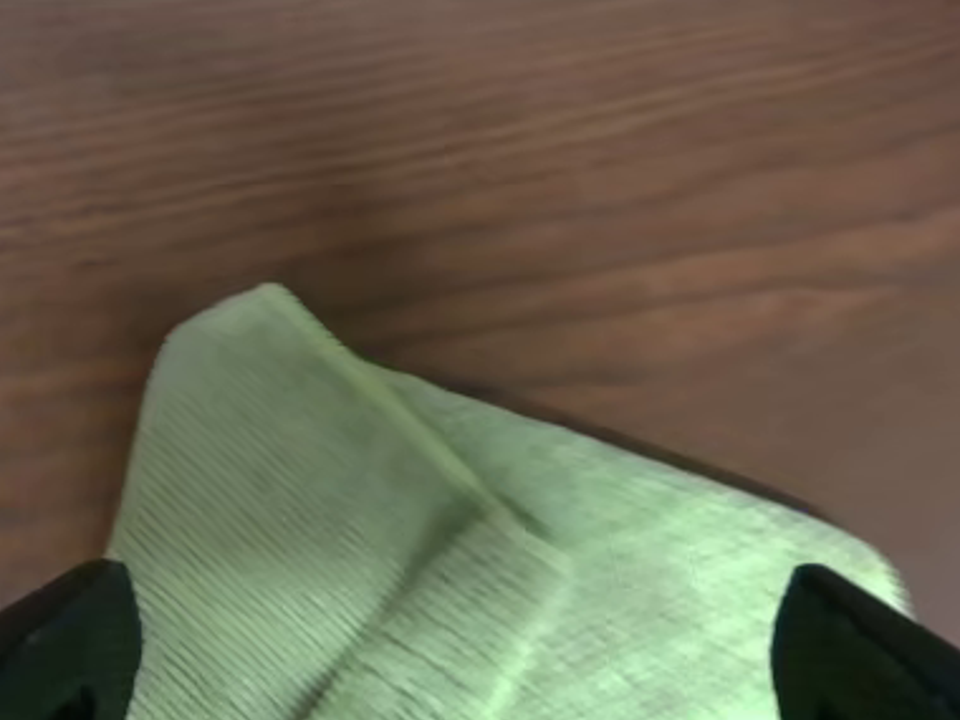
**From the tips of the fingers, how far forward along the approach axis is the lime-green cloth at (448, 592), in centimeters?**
around 6.5 cm

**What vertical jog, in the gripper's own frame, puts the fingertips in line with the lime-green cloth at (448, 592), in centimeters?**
6.1 cm down

